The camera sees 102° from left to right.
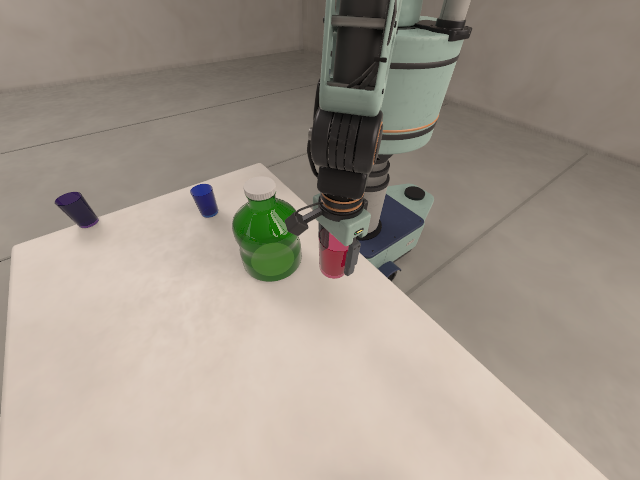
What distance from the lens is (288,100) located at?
2779mm

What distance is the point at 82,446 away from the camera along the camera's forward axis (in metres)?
0.468

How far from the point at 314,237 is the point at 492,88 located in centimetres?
276.8

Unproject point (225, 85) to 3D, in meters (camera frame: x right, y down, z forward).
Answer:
(-1.117, -1.826, 3.072)

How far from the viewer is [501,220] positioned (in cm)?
152.4

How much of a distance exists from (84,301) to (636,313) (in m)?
2.041

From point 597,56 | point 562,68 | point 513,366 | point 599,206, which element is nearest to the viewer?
point 513,366

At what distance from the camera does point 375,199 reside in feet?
3.102

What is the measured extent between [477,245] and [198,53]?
422.7cm

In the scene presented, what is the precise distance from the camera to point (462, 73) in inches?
104.10

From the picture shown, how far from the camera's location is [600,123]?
2.029 metres

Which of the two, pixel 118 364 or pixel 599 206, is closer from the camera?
pixel 118 364

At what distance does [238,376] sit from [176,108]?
2.868 m

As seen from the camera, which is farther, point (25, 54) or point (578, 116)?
point (25, 54)

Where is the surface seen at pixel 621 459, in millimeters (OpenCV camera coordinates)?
(922, 671, 794)

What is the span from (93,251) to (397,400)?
917 millimetres

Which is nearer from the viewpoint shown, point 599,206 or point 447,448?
point 447,448

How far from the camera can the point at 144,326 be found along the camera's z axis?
0.621 m

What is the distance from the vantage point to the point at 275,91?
296.2cm

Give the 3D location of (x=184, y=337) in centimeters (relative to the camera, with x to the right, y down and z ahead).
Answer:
(-31.5, 22.7, 60.5)

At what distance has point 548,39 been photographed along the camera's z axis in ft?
6.758

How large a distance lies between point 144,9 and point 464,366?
452.2cm

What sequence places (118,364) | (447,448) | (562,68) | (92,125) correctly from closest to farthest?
(447,448)
(118,364)
(562,68)
(92,125)
